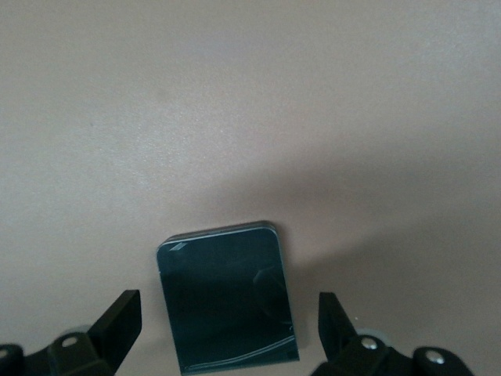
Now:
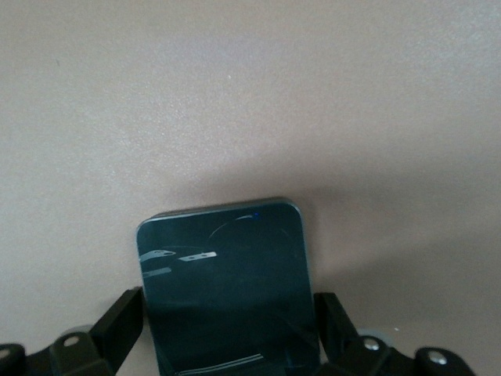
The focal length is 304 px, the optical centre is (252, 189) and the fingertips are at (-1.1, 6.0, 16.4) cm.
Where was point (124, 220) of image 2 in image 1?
[145, 241]
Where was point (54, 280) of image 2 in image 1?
[93, 288]
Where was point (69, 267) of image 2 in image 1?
[105, 278]
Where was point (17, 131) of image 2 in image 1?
[62, 178]
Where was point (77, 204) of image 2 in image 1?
[109, 230]
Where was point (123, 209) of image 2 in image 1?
[144, 233]
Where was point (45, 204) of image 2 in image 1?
[85, 231]
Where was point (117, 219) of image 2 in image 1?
[140, 241]
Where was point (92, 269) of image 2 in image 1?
[123, 279]
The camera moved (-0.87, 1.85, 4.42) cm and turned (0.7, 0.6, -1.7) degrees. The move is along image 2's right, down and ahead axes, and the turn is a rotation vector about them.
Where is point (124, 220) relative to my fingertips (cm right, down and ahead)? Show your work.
Match in image 1: (145, 241)
Lens distortion: small
With the camera's turn undone = (145, 241) rotated by (-0.7, -0.6, 1.7) degrees = (140, 242)
Parallax in y = 242 - 220 = 22 px
Pixels from centre = 242 - 189 = 53 px
Depth = (focal length * move down - pixels from centre * move ahead) / parallax = (304 * 1.85 - 53 * 4.42) / 22 = (562.4 - 234.26) / 22 = 328.14 / 22 = 14.9 cm
Right of the camera = (x - centre x) * depth / focal length = (124 - 252) * 14.9 / 304 = -6.3 cm
Down from the camera = (y - centre y) * depth / focal length = (220 - 189) * 14.9 / 304 = 1.5 cm
From the fingertips = (right, down, depth) - fingertips = (-6.3, 1.5, 14.9) - (-1.1, 6.0, 16.4) = (-5.2, -4.5, -1.5) cm
Would the fingertips close on that exact spot? no
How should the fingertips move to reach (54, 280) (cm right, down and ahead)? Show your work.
Match in image 1: (93, 288)
Lens distortion: small
With the camera's turn undone = (93, 288) rotated by (-0.7, -0.6, 1.7) degrees = (85, 288)
Parallax in x = 85 - 54 = 31 px
Pixels from centre = 85 - 252 = -167 px
Depth = (focal length * move right - pixels from centre * move ahead) / parallax = (304 * (-0.87) - (-167) * 4.42) / 31 = (-264.48 - (-738.14)) / 31 = 473.66 / 31 = 15.3 cm
Right of the camera = (x - centre x) * depth / focal length = (54 - 252) * 15.3 / 304 = -10.0 cm
Down from the camera = (y - centre y) * depth / focal length = (280 - 189) * 15.3 / 304 = 4.6 cm
From the fingertips = (right, down, depth) - fingertips = (-10.0, 4.6, 15.3) - (-1.1, 6.0, 16.4) = (-8.9, -1.4, -1.1) cm
Would the fingertips close on that exact spot? no
